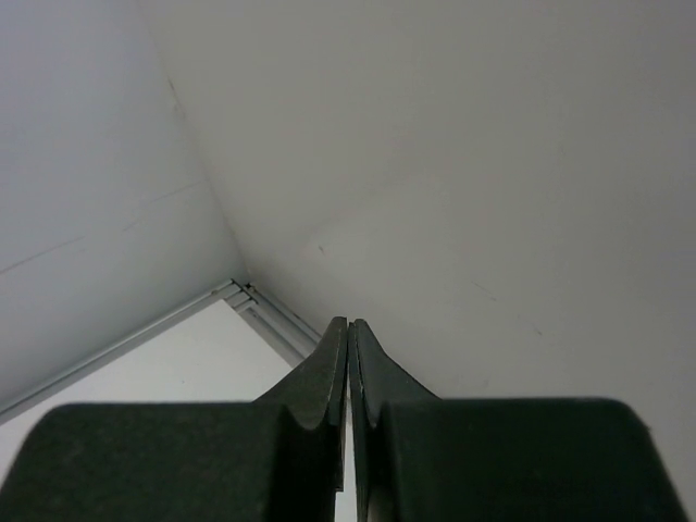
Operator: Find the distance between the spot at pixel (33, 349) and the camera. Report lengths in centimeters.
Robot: 57.5 cm
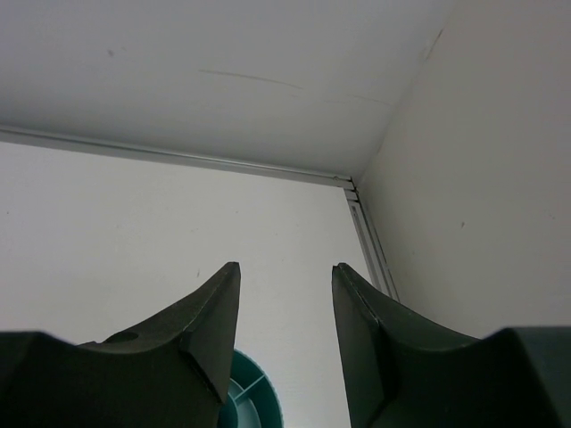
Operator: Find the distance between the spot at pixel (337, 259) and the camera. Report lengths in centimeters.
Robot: 57.3 cm
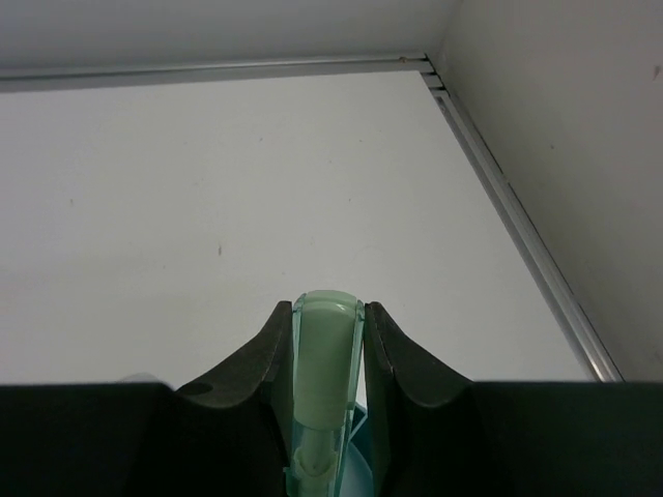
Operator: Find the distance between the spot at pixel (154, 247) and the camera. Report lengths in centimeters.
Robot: 33.4 cm
